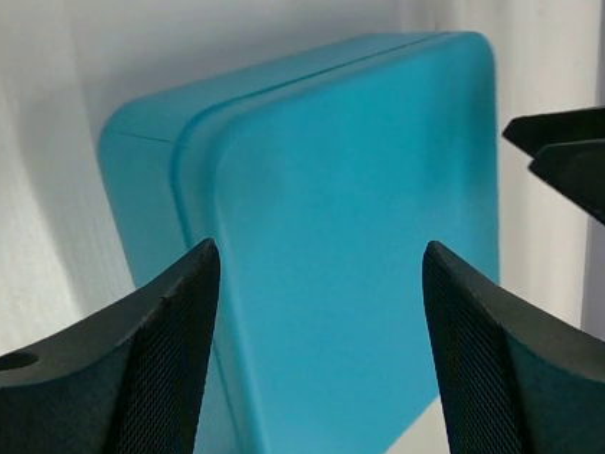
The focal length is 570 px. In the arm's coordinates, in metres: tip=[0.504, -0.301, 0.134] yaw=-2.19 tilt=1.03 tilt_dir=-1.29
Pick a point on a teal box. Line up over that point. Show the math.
Teal box: pixel (333, 157)
Going straight down, the gripper lands at: (226, 232)
Error right in the image ≈ 0.048 m
Error up in the image ≈ 0.020 m
Image right, in the arm's axes = (cos(yaw), sin(yaw)) = (cos(-2.19), sin(-2.19)) = (-0.580, -0.814)
Image up, in the arm's axes = (-sin(yaw), cos(yaw)) = (0.814, -0.580)
Move = error right * image right + error up * image up = 0.048 * (-0.580, -0.814) + 0.020 * (0.814, -0.580) = (-0.012, -0.051) m
Target = tip + move = (0.504, -0.301) + (-0.012, -0.051) = (0.492, -0.352) m
Length of the move = sqrt((-0.012)^2 + (-0.051)^2) = 0.052 m
Lined up before the move (within 0.02 m)? 0.052 >= 0.02, so no
